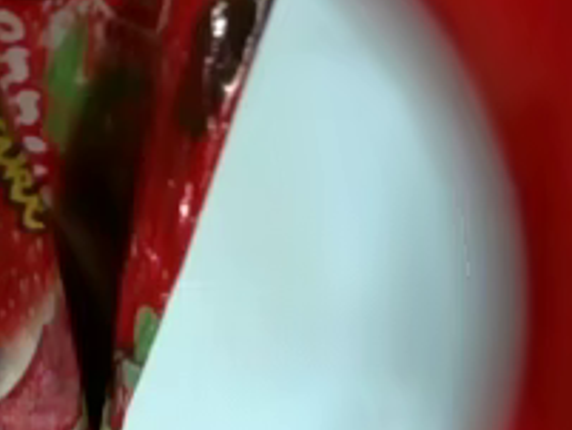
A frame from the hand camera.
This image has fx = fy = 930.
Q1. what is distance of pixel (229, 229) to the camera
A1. 19.1 centimeters

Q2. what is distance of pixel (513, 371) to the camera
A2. 20.1 centimeters

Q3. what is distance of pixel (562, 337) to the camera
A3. 19.8 centimeters

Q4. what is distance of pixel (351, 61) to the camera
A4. 18.5 centimeters

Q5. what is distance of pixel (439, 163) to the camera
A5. 19.0 centimeters

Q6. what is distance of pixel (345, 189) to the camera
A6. 18.9 centimeters

